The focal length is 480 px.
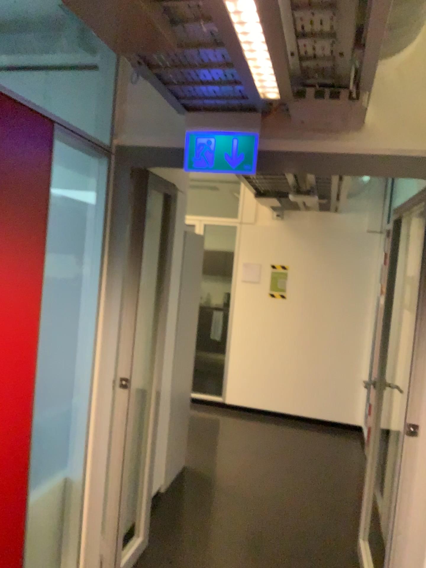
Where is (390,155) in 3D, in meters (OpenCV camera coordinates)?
(0.71, -0.49, 1.91)

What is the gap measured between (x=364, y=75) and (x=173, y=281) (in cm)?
198

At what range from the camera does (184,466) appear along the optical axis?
12.6 feet

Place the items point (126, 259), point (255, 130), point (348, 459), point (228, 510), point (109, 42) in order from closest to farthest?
point (109, 42)
point (255, 130)
point (126, 259)
point (228, 510)
point (348, 459)

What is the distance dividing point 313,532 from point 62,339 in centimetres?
207

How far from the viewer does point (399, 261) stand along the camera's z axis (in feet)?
9.02

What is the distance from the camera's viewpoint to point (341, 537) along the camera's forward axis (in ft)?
9.83

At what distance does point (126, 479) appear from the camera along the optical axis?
8.34 feet

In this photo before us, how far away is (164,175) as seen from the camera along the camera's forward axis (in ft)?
9.53

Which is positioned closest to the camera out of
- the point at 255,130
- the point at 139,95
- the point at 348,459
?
the point at 255,130

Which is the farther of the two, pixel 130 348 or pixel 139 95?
pixel 130 348

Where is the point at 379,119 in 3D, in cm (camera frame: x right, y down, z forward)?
(68, -64, 193)

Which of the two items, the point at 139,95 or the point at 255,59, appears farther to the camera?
the point at 139,95

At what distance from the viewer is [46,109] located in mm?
2248

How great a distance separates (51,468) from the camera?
2.10 metres

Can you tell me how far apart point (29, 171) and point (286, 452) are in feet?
11.8

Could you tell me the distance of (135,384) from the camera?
260 cm

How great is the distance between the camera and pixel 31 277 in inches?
65.4

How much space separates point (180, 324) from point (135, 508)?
1321 millimetres

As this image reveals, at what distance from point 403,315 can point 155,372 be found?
1.44 metres

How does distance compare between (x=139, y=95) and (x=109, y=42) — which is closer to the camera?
(x=109, y=42)

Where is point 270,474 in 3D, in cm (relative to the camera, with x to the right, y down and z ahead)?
(47, 158, 383)

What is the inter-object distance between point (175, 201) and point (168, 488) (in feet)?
6.69
